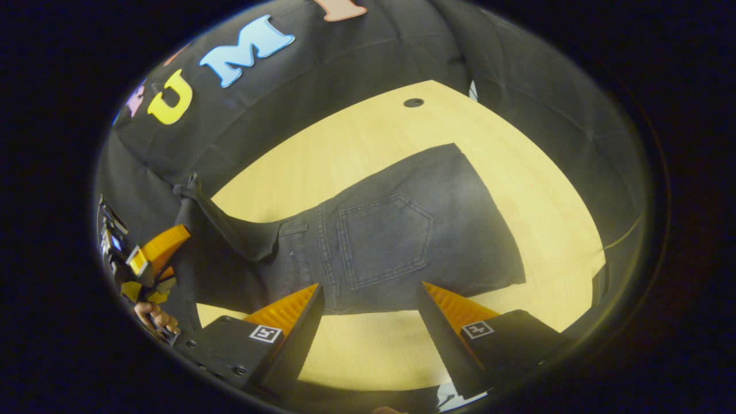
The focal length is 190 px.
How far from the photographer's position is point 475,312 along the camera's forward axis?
0.280 feet

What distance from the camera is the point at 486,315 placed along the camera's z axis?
0.078 meters

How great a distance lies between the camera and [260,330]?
65mm

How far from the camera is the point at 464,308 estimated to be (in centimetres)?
9.3

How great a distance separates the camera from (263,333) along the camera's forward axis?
62mm

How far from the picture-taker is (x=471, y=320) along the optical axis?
7.8 cm

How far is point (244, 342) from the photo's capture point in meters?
0.052

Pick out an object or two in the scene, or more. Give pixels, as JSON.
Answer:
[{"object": "wooden table", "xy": [356, 144]}, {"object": "dark grey jeans", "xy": [385, 241]}, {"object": "peak", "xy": [198, 200]}]
